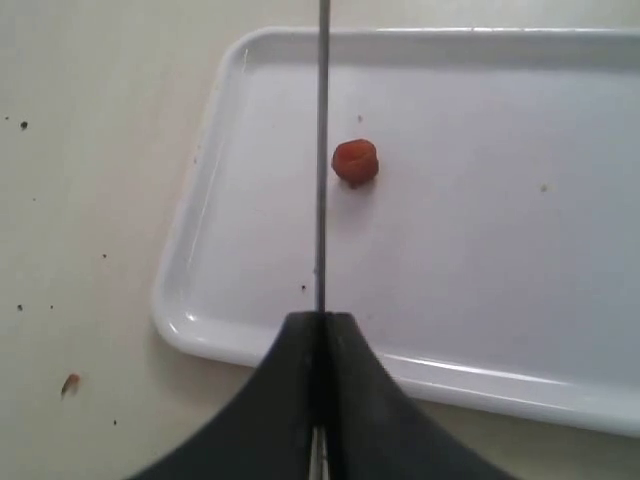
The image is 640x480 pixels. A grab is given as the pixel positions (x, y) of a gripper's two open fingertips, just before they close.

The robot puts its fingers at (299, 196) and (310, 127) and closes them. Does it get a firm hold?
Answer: No

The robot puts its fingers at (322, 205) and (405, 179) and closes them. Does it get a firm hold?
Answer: No

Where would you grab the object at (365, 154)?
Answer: [[315, 181], [398, 156]]

